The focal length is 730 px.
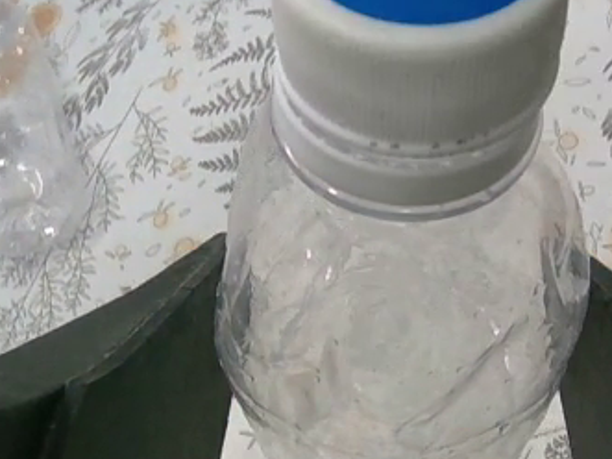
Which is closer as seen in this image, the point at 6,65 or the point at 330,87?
the point at 330,87

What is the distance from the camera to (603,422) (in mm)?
104

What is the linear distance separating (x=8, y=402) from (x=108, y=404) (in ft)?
0.047

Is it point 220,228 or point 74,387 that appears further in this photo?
point 220,228

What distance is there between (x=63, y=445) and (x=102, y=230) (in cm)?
35.5

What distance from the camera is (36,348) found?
0.095 meters

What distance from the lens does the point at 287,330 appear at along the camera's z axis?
4.03 inches

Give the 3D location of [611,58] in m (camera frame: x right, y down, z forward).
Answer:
(0.157, -0.088, 0.353)

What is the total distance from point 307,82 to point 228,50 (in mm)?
383

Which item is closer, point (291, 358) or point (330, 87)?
point (330, 87)

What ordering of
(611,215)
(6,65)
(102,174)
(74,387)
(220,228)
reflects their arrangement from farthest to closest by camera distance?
(6,65) > (102,174) > (220,228) > (611,215) > (74,387)

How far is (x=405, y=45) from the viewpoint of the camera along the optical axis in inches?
2.37

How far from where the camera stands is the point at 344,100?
0.067 metres

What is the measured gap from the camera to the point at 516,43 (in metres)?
0.061

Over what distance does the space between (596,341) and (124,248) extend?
0.333 metres

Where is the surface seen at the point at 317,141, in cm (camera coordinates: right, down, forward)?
(0.1, -0.9, 7.6)

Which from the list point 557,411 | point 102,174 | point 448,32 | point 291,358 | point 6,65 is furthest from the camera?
point 6,65

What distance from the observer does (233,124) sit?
0.417 m

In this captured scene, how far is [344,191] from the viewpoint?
8.1 cm

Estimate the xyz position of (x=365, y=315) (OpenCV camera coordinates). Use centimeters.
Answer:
(0.8, 1.1, 9.6)

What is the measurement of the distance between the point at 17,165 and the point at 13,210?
2.9 centimetres

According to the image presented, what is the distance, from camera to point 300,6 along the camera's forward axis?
0.064 meters

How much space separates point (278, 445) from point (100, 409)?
0.044m
